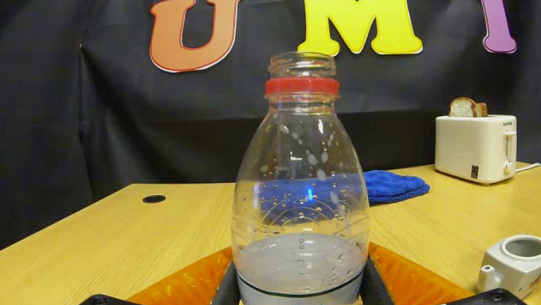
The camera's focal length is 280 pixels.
**Question:** Now determine: the surface at (516, 165) or the surface at (309, 99), which is farther from the camera?
**Answer:** I'd go with the surface at (516, 165).

**Question:** Which lies at a shorter distance from the camera: the surface at (369, 85) or the surface at (93, 208)?
**Answer:** I'd say the surface at (93, 208).

**Question:** Give me the depth of the surface at (383, 148). Report lengths in centimetres. A rough figure will do.
**Answer:** It's about 66 centimeters away.

